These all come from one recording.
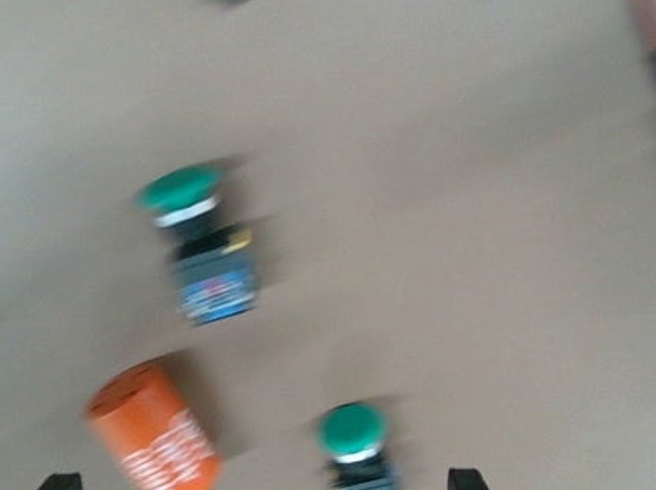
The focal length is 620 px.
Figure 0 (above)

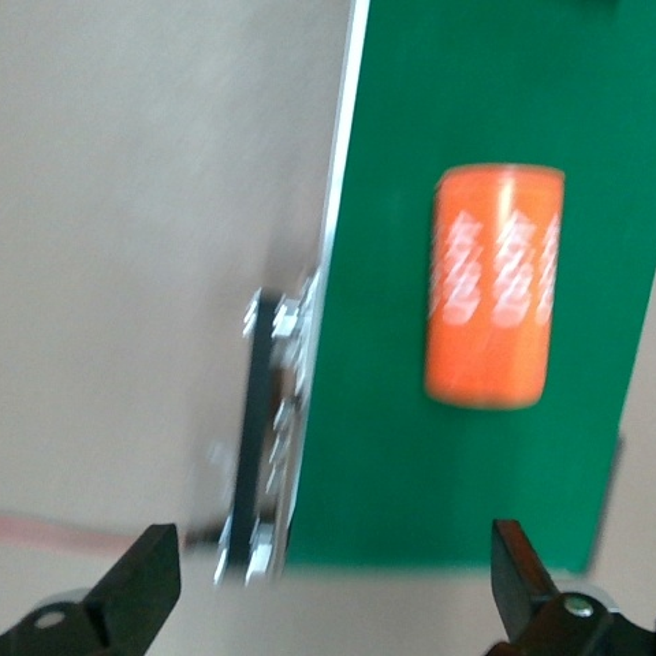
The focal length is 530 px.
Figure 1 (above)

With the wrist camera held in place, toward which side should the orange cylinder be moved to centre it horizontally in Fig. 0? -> right
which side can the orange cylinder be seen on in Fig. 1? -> right
